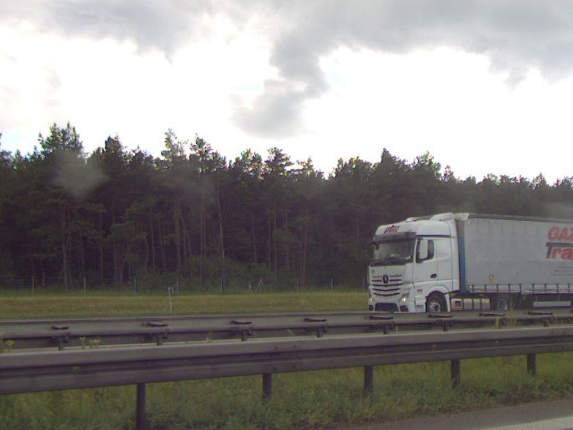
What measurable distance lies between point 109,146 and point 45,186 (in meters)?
10.0

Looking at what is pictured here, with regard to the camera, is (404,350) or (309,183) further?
(309,183)

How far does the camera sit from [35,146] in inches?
2127

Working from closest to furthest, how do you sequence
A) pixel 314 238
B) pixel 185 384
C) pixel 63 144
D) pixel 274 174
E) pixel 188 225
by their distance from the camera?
pixel 185 384 < pixel 63 144 < pixel 274 174 < pixel 188 225 < pixel 314 238

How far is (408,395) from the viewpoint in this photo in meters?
6.95

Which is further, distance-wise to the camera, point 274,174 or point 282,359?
point 274,174

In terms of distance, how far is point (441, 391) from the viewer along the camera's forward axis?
23.9 feet

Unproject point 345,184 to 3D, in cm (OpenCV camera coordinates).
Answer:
(508, -253, 6166)

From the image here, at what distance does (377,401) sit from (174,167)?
50.1m

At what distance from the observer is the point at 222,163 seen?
59491 mm

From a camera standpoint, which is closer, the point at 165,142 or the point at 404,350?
the point at 404,350

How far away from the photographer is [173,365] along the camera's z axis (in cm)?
590

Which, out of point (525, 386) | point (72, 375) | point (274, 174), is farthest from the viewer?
point (274, 174)

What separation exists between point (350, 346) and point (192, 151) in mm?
48016

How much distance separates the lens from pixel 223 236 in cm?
7000

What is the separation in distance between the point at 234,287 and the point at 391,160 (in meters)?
23.0

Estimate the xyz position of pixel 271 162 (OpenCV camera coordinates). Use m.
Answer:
(-1.37, -4.26, 59.35)

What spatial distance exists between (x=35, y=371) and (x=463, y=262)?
77.4ft

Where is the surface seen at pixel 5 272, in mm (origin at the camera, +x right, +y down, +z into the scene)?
(-20373, 3972, 48414)

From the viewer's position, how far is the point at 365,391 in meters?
7.06

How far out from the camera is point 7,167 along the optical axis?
175 ft

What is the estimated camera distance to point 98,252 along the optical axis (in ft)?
187

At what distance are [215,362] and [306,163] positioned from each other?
56228mm
